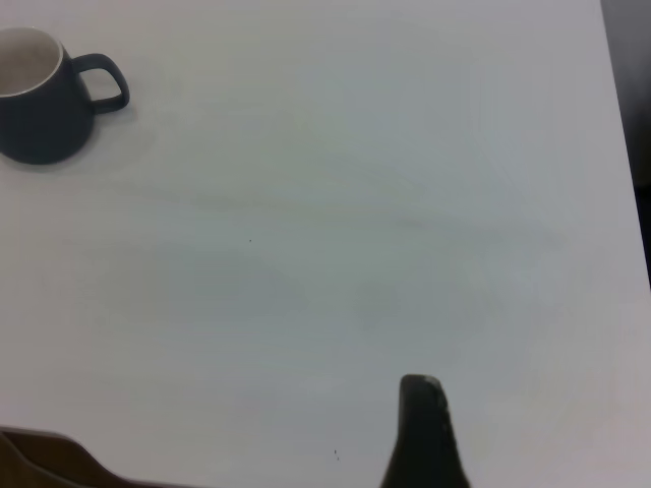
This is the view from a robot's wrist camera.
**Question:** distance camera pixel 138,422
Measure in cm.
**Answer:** 45.1 cm

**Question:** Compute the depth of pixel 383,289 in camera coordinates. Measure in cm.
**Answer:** 51.1 cm

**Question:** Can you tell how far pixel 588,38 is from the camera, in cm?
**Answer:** 66.0 cm

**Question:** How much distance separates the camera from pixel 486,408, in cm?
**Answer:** 46.8 cm

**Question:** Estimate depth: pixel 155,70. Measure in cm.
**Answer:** 61.1 cm

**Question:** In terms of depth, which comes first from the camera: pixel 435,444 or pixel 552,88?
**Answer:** Pixel 435,444

